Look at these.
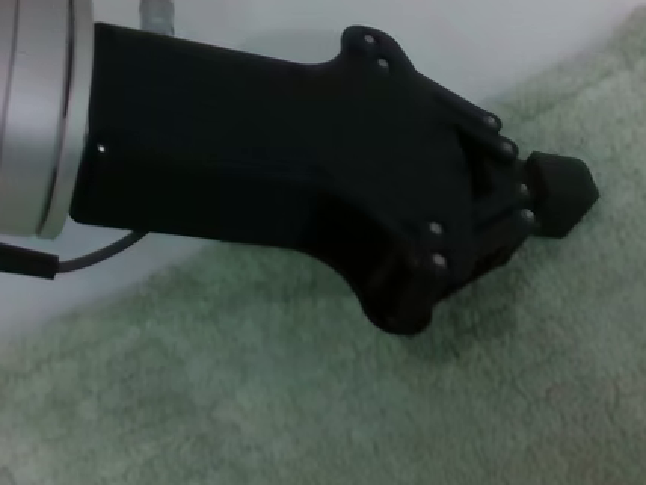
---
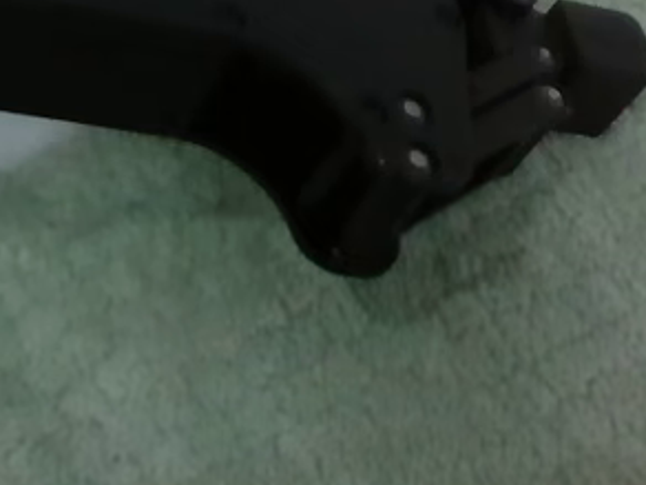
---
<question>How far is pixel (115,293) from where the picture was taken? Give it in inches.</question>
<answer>8.9 inches.</answer>
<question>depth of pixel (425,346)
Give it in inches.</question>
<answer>8.8 inches.</answer>
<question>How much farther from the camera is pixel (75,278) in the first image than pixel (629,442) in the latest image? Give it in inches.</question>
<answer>1.7 inches.</answer>
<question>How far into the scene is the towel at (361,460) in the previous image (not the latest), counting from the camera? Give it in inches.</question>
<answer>9.0 inches.</answer>
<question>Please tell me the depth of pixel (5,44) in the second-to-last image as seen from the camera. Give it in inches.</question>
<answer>7.3 inches.</answer>
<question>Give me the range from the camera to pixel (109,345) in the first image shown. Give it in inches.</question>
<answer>9.7 inches.</answer>
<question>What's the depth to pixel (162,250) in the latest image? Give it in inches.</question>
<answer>9.1 inches.</answer>
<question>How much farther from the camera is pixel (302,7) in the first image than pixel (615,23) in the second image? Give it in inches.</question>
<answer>3.0 inches.</answer>
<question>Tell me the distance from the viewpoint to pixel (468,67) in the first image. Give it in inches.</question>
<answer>11.6 inches.</answer>
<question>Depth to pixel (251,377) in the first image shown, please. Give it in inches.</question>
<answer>9.5 inches.</answer>
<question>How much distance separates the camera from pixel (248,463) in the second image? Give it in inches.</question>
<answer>8.4 inches.</answer>
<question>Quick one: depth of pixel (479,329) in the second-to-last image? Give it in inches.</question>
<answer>9.6 inches.</answer>
